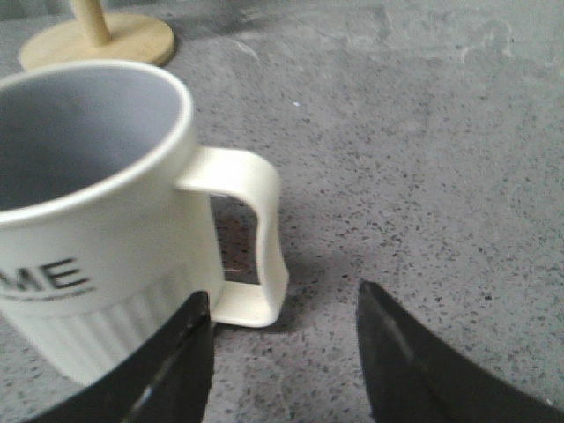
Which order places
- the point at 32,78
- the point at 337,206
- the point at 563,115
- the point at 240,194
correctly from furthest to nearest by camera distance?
the point at 563,115, the point at 337,206, the point at 32,78, the point at 240,194

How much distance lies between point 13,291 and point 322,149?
0.190 metres

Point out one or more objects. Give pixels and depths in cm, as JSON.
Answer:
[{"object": "cup", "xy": [98, 221], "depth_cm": 10.7}]

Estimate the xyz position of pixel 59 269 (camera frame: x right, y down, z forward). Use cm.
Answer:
(-5.6, 1.7, 11.1)

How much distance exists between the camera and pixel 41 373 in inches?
6.76

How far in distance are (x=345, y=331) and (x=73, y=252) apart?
0.366 feet

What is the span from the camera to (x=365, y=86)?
0.322 metres

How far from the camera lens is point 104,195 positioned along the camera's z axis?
10.3 cm

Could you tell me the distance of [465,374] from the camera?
0.235ft

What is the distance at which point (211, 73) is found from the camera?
0.351 m

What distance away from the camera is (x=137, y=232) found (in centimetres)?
11.6

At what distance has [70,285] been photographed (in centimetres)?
11.6

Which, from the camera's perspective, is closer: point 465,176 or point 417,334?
point 417,334

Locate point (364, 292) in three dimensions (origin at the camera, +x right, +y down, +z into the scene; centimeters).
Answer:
(2.1, 2.2, 10.7)

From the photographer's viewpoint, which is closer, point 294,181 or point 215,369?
point 215,369

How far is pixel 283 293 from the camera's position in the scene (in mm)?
164

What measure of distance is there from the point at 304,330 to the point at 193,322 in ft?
0.309

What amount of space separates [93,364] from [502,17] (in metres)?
0.429
